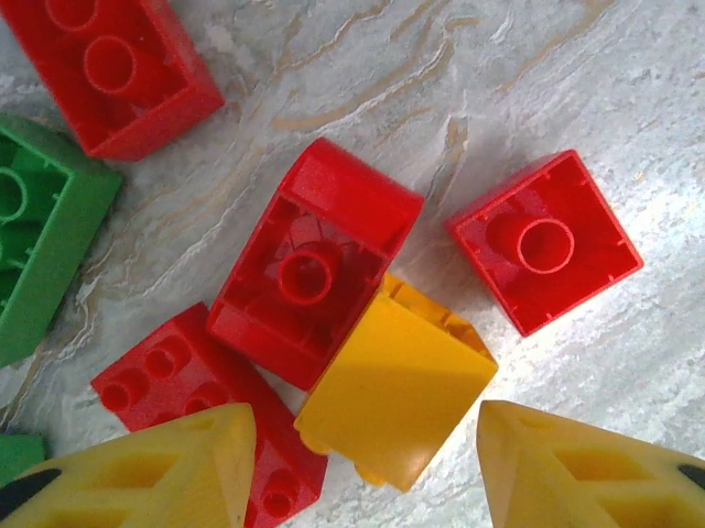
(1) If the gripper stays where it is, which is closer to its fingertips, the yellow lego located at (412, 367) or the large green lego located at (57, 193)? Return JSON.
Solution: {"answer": "yellow lego"}
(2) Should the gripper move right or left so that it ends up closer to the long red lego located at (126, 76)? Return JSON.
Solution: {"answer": "left"}
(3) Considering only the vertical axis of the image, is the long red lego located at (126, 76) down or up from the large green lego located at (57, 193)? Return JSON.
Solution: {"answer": "up"}
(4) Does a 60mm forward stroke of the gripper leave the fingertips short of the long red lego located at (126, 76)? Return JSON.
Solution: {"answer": false}
